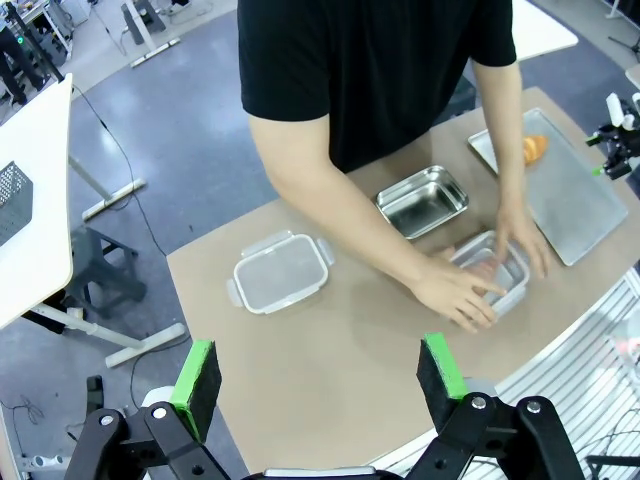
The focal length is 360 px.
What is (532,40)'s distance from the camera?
104.8cm

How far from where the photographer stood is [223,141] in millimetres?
2118

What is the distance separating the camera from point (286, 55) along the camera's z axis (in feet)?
1.437

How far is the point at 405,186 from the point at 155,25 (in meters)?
3.526

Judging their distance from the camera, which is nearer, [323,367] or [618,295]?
[323,367]

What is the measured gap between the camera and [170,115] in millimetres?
2300

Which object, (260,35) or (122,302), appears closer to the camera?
(260,35)

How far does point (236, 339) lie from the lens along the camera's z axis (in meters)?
0.716

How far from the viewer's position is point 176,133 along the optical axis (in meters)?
2.212

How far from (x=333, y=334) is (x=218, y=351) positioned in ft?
0.788

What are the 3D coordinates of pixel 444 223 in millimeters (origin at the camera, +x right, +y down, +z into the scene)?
(276, -49, 771)

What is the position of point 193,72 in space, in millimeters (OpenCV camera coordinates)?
(-987, -1352, 2498)

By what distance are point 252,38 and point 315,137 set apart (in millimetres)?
177

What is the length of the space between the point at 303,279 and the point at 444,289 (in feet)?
0.968

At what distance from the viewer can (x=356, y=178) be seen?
2.769 ft

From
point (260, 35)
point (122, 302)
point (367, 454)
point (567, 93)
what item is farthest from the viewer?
point (567, 93)

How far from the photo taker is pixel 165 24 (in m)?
2.986

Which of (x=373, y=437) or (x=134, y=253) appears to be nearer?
(x=373, y=437)

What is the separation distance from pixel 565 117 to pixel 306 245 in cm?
87.3

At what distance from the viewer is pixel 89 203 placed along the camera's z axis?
207.5 cm

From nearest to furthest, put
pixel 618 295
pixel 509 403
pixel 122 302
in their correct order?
pixel 509 403, pixel 618 295, pixel 122 302

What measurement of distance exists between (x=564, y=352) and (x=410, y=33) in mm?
803

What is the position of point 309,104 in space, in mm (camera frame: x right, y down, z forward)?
(-15, -203, 496)
